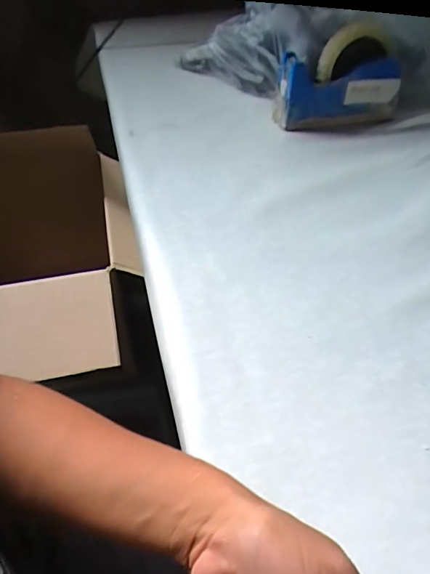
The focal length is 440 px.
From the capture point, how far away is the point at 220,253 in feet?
1.464

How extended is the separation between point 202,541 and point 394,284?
28.6 centimetres

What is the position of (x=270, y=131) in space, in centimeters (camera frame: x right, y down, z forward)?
(7.7, -21.6, 60.8)

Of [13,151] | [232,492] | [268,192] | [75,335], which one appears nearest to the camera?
[232,492]

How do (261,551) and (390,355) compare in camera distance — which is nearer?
(261,551)

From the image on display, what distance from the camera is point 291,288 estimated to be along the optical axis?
0.403 meters

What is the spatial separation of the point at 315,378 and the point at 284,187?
0.246 metres

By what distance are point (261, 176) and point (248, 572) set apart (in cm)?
41.6

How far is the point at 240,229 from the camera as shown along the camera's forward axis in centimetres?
46.6

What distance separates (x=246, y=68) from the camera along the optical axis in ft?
2.164

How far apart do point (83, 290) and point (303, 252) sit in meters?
0.294

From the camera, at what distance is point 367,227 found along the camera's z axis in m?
0.459

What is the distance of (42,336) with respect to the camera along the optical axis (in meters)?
0.552

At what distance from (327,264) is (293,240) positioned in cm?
4.8

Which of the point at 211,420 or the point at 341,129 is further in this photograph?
the point at 341,129

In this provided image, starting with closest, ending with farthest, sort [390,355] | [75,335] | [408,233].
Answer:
[390,355] → [408,233] → [75,335]

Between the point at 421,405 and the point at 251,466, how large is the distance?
0.138m

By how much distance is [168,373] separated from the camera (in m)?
0.356

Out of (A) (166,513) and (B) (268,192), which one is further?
(B) (268,192)

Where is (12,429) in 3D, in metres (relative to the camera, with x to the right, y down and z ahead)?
(-0.122, 0.086, 0.262)

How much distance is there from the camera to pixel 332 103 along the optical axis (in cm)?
58.8

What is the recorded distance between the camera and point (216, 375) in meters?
0.345

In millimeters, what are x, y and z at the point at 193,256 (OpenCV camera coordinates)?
(-22, -31, 443)
